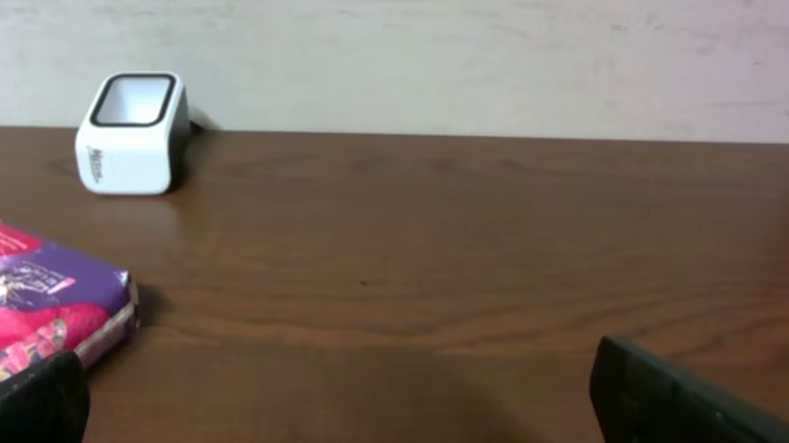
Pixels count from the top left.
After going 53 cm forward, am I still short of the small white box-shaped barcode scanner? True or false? false
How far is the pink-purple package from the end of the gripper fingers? 24.3 cm
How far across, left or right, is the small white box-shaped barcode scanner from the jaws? 18.3 cm left
